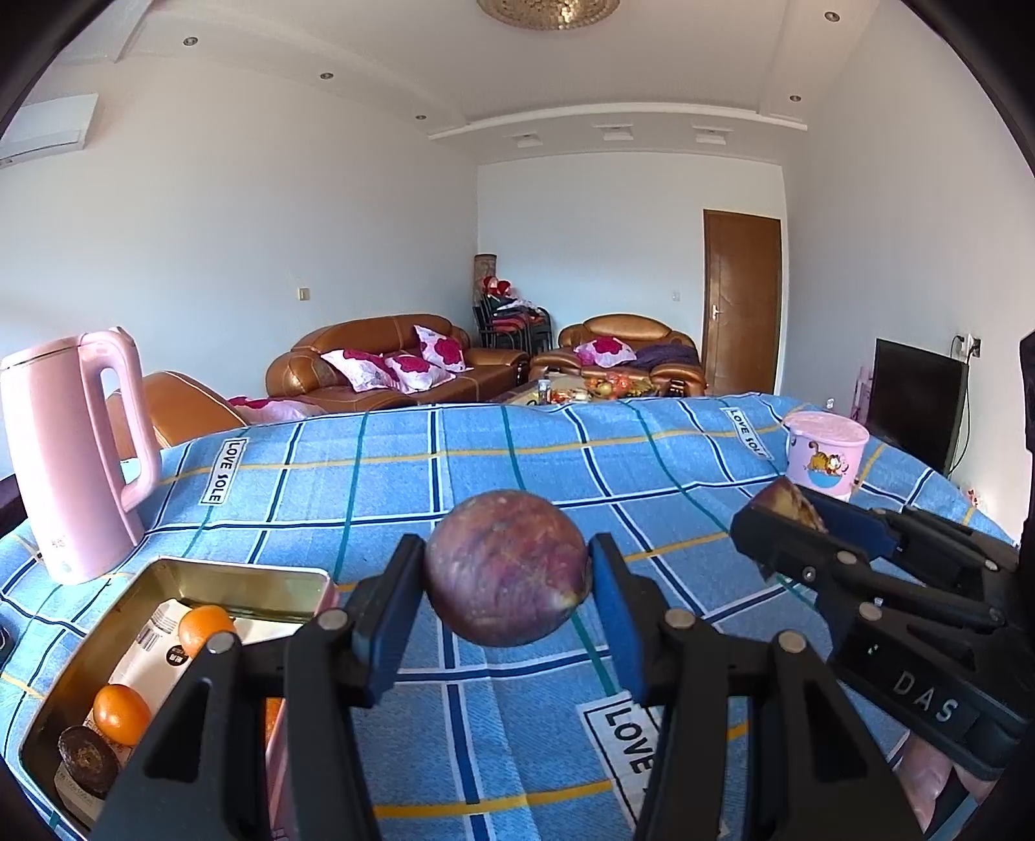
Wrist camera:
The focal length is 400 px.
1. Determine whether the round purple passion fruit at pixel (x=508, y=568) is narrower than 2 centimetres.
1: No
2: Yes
1
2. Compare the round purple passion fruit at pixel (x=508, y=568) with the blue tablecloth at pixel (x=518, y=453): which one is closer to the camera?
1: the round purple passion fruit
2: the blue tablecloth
1
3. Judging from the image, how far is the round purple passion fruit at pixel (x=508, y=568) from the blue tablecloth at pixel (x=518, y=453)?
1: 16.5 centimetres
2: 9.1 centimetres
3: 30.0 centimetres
3
